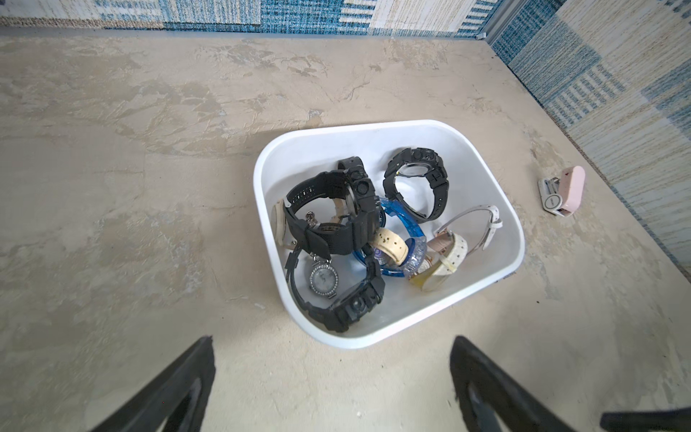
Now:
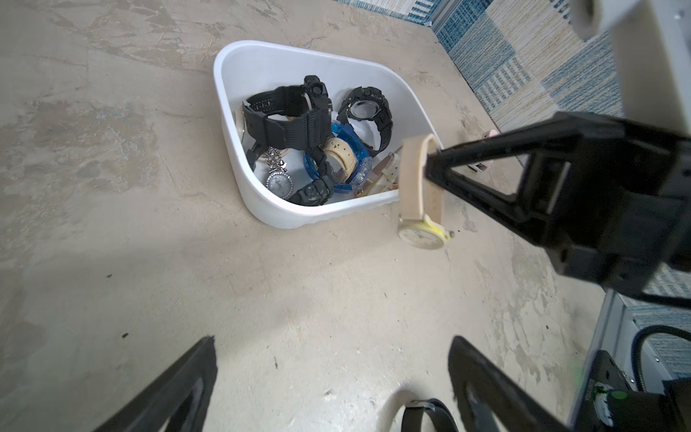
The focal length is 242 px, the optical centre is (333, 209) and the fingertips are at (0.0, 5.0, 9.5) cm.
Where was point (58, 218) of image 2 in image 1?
[116, 343]
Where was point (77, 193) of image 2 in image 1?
[133, 312]
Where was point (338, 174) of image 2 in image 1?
[389, 261]
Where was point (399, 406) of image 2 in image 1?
out of view
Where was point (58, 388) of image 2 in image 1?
out of view
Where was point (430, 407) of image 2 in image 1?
out of view
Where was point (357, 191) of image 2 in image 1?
[410, 275]
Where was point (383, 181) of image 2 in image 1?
[442, 270]
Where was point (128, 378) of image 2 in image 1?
out of view
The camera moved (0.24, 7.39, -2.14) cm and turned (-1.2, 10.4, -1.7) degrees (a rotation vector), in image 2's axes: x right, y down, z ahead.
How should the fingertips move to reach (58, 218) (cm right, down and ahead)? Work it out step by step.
In image 1: (116, 343)
Lens distortion: small
Without the rotation = (116, 343) rotated by (1.2, -10.4, 1.7) degrees = (19, 356)
Shift in y = 356 − 218 = 138 px
Pixels from centre = 356 − 209 = 147 px
Depth = (focal length × move down − pixels from centre × move ahead) ÷ shift = (242 × 7.39 − 147 × (-2.14)) ÷ 138 = (1788.38 − (-314.58)) ÷ 138 = 2102.96 ÷ 138 = 15.2 cm
Right of the camera = (x − centre x) × depth ÷ focal length = (58 − 333) × 15.2 ÷ 242 = -17.3 cm
Down from the camera = (y − centre y) × depth ÷ focal length = (218 − 209) × 15.2 ÷ 242 = 0.6 cm
Offset = (right, down, depth) − fingertips = (-17.3, 0.6, 15.2) − (0.0, 5.0, 9.5) = (-17.3, -4.4, 5.7) cm
Is that point where the fingertips would close? no
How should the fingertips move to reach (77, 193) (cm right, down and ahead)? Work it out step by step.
In image 1: (133, 312)
Lens distortion: small
Without the rotation = (133, 312) rotated by (1.2, -10.4, 1.7) degrees = (44, 318)
Shift in y = 318 − 193 = 125 px
Pixels from centre = 318 − 209 = 109 px
Depth = (focal length × move down − pixels from centre × move ahead) ÷ shift = (242 × 7.39 − 109 × (-2.14)) ÷ 125 = (1788.38 − (-233.26)) ÷ 125 = 2021.64 ÷ 125 = 16.2 cm
Right of the camera = (x − centre x) × depth ÷ focal length = (77 − 333) × 16.2 ÷ 242 = -17.1 cm
Down from the camera = (y − centre y) × depth ÷ focal length = (193 − 209) × 16.2 ÷ 242 = -1.1 cm
Offset = (right, down, depth) − fingertips = (-17.1, -1.1, 16.2) − (0.0, 5.0, 9.5) = (-17.1, -6.1, 6.7) cm
Is that point where the fingertips would close? no
